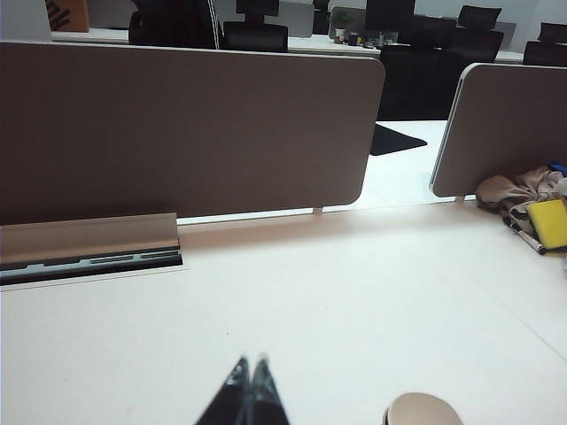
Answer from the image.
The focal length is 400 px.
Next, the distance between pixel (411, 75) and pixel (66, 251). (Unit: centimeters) Best guess: 225.8 centimeters.
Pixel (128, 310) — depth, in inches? 23.9 inches or so.
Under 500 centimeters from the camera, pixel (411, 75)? Yep
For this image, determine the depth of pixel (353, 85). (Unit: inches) Close to 30.9 inches.
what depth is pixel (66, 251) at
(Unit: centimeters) Maybe 72.0 centimeters.
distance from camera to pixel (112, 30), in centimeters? Pixel (112, 30) sits about 315.5 centimeters away.
